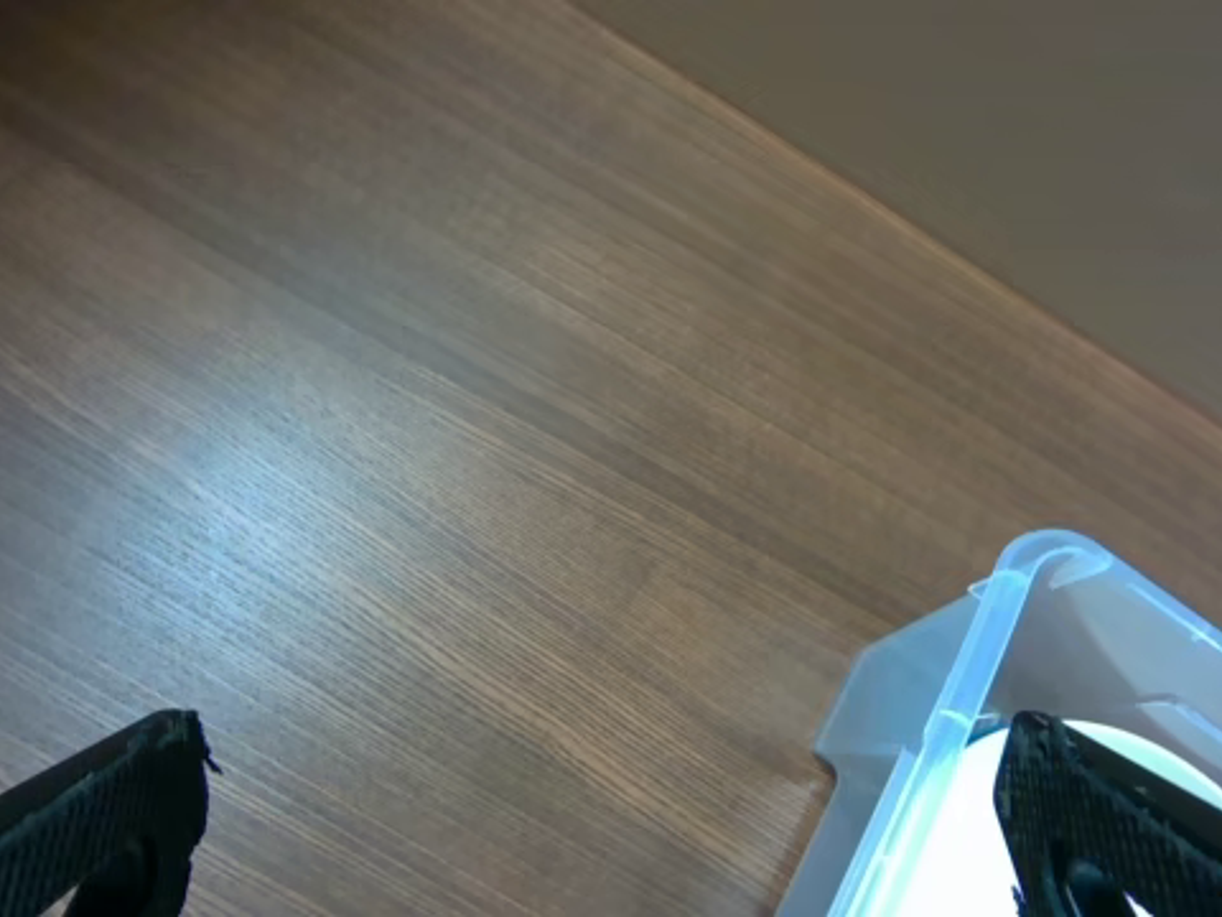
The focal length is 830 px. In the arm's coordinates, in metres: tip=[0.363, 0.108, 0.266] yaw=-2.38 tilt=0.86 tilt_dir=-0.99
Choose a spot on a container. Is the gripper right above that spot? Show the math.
Container: pixel (1067, 640)
Spot straight below the gripper: (471, 780)
Gap right in the image: about 0.229 m
Gap up in the image: about 0.053 m
Image right, in the arm's axes = (cos(yaw), sin(yaw)) = (cos(-2.38), sin(-2.38)) = (-0.724, -0.690)
Image up, in the arm's axes = (-sin(yaw), cos(yaw)) = (0.690, -0.724)
Move = gap right * image right + gap up * image up = 0.229 * (-0.724, -0.690) + 0.053 * (0.690, -0.724) = (-0.129, -0.196) m
Target = tip + move = (0.363, 0.108) + (-0.129, -0.196) = (0.234, -0.088) m
Distance to move = sqrt((-0.129)^2 + (-0.196)^2) = 0.235 m
Lined up (within 0.02 m)? 0.235 >= 0.02, so no
